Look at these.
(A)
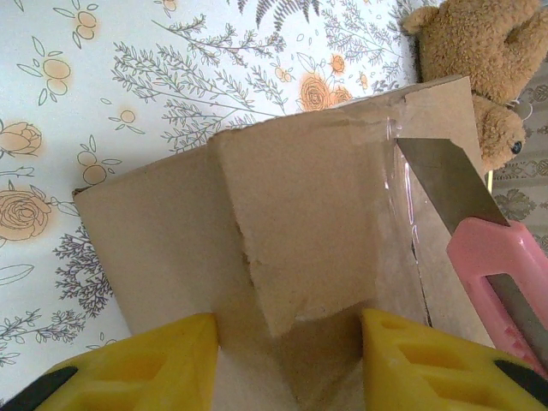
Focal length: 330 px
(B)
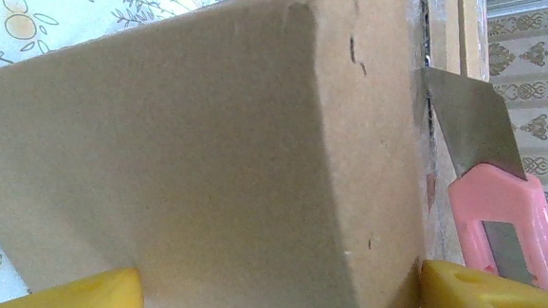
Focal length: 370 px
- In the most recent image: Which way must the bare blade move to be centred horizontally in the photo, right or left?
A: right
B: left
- B
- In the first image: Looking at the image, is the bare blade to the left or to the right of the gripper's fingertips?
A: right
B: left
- A
